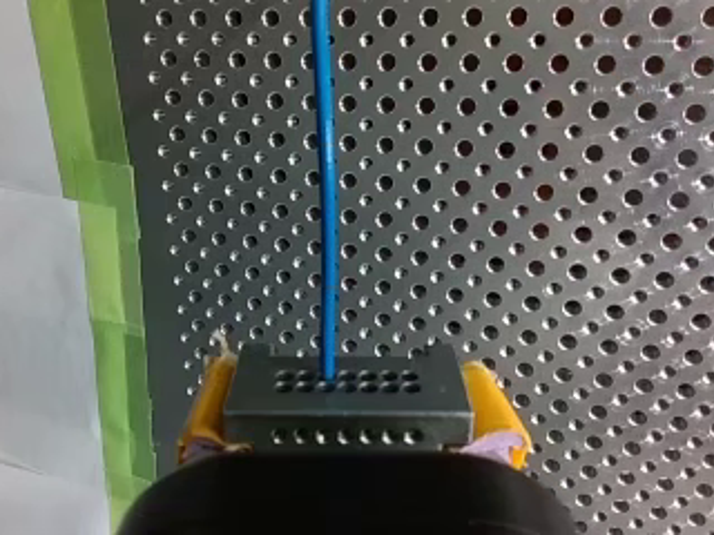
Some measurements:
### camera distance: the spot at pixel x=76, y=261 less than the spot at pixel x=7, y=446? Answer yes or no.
Yes.

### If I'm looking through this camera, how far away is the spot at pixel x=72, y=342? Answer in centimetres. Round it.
46

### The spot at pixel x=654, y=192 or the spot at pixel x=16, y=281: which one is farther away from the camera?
spot at pixel x=16, y=281

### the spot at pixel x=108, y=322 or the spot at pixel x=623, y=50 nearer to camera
spot at pixel x=623, y=50

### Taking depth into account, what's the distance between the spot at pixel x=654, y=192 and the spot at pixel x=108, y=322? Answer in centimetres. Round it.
34

